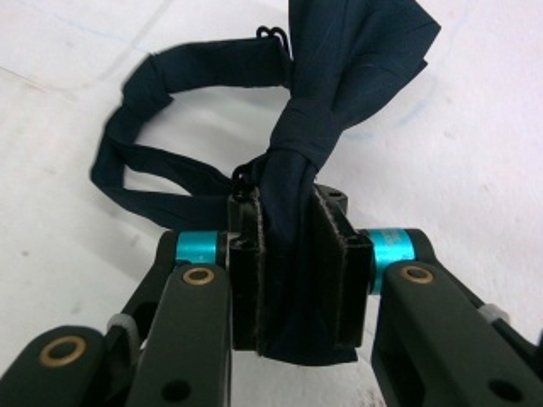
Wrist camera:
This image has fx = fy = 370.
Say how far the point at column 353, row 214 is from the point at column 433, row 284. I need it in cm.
7.7cm

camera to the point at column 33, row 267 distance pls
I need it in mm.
138mm

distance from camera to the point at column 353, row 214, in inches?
5.7in

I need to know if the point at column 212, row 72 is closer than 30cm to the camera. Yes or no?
yes

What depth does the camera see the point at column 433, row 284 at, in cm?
6.9cm

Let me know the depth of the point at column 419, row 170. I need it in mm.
151mm

